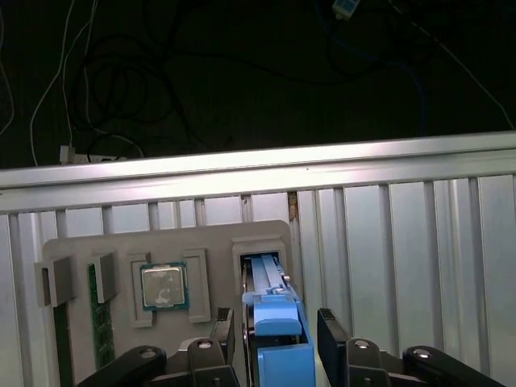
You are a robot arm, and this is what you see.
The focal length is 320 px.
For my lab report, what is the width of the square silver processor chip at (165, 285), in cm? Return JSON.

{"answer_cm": 3.7}

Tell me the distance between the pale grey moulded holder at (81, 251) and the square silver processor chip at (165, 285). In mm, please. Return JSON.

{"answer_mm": 77}

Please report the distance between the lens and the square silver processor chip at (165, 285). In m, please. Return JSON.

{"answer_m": 0.251}

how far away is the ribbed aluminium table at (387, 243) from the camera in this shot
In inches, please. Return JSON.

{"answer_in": 10.9}

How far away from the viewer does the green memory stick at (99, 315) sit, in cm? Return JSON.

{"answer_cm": 24.5}

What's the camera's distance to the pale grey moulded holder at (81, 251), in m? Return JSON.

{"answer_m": 0.260}

